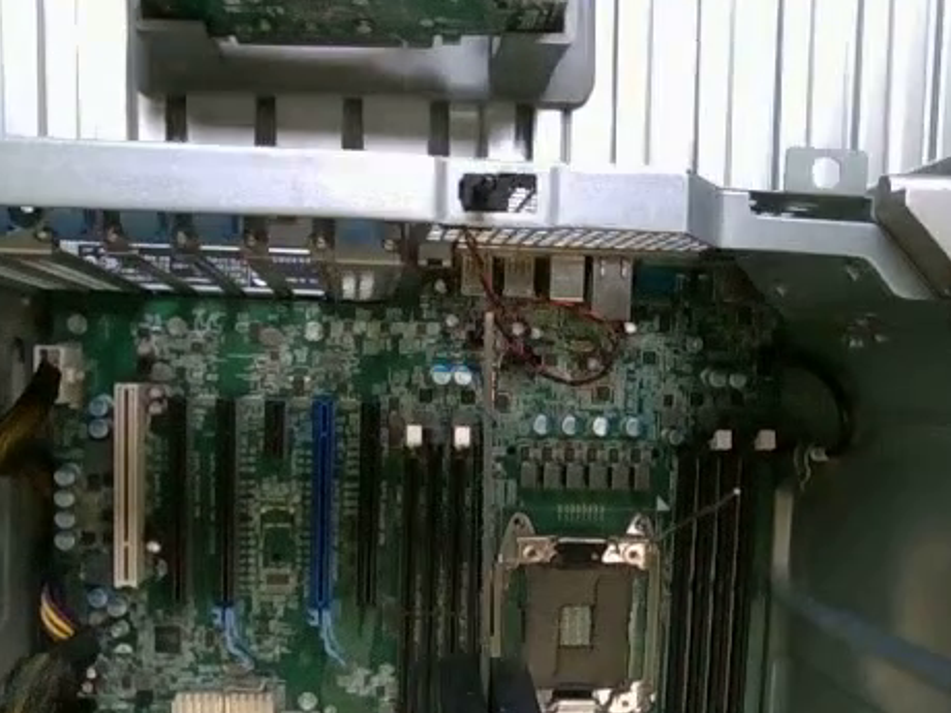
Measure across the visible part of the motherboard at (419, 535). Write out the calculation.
Actual size ≈ 28.4 cm
Endpoints: (50, 554), (688, 522)
Apparent size = √((688 - 50)² + (554 - 522)²) = 639 px
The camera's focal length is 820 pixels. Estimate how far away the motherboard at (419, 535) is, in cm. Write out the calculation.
Distance = focal length · actual size / apparent size = 820 · 28.4 / 639 = 36.4 cm
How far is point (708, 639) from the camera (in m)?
0.38
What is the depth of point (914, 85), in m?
0.39
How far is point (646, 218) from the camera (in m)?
0.21
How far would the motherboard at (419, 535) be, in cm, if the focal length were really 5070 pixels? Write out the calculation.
Distance = focal length · actual size / apparent size = 5070 · 28.4 / 639 = 225.3 cm
